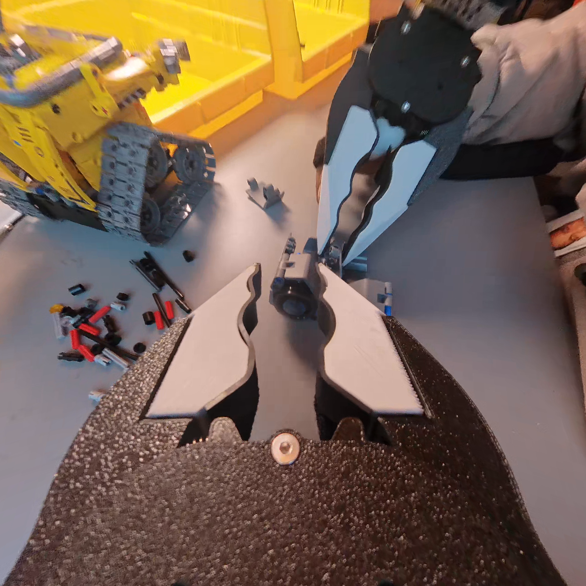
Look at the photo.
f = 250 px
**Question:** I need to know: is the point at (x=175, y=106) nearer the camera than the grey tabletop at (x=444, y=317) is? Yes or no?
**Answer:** no

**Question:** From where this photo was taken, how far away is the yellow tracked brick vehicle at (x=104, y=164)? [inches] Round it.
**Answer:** 7 inches

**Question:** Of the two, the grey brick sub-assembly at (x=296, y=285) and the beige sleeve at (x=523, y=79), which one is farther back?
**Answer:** the beige sleeve

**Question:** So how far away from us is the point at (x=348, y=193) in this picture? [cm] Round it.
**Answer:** 18 centimetres

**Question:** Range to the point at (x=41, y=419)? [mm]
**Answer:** 160 millimetres

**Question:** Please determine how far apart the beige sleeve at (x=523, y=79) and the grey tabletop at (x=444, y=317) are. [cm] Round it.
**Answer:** 23 centimetres

